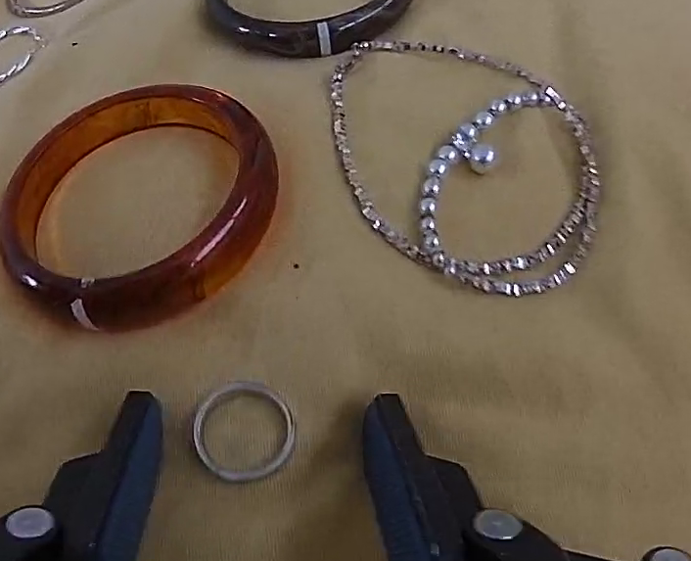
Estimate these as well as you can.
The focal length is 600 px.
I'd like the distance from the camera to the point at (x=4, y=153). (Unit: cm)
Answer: I'd estimate 16.5 centimeters.
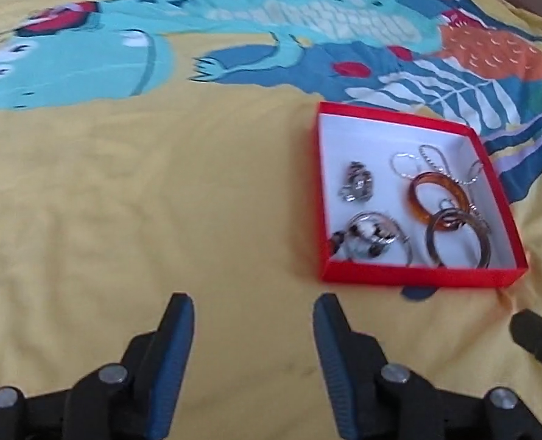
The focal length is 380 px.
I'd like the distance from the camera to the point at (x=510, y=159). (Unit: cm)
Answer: I'd estimate 42.5 centimeters.
